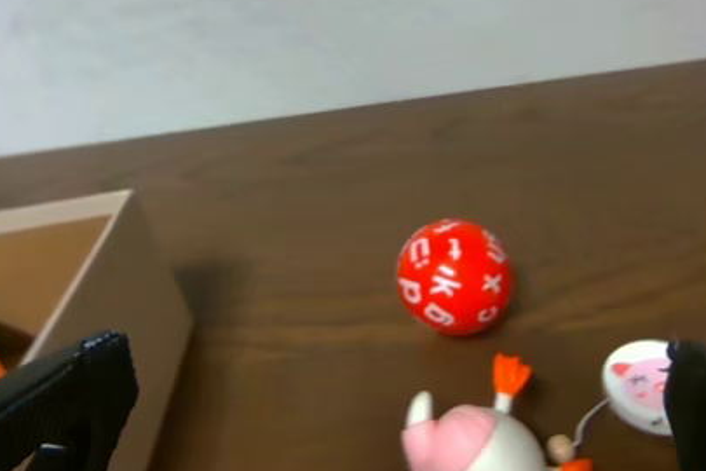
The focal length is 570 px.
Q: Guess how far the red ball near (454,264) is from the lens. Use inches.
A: 11.2 inches
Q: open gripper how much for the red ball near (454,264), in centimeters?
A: 5.9 centimeters
